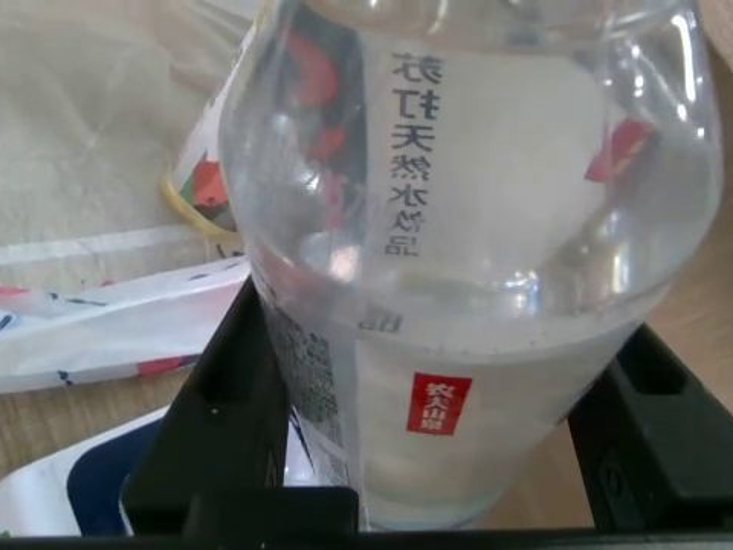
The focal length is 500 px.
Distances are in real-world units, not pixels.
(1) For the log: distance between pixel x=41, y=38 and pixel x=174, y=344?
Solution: ~0.196 metres
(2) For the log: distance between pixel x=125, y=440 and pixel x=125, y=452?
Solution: ~0.004 metres
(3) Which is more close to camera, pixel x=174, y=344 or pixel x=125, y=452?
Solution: pixel x=125, y=452
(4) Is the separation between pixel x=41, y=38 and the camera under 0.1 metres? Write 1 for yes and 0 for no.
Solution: 0
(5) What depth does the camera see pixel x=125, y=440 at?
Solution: ~0.169 metres
